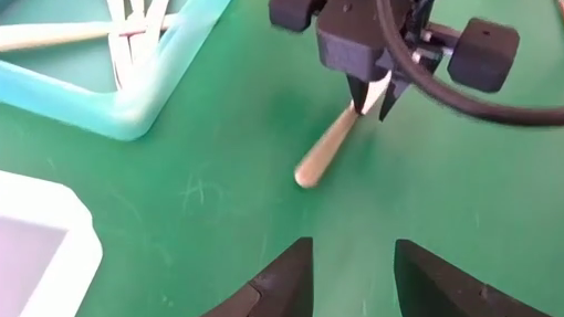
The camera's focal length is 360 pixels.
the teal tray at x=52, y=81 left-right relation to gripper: Left
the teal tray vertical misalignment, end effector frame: Up: 4 centimeters
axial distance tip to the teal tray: 14 centimeters
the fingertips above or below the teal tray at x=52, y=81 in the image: Below
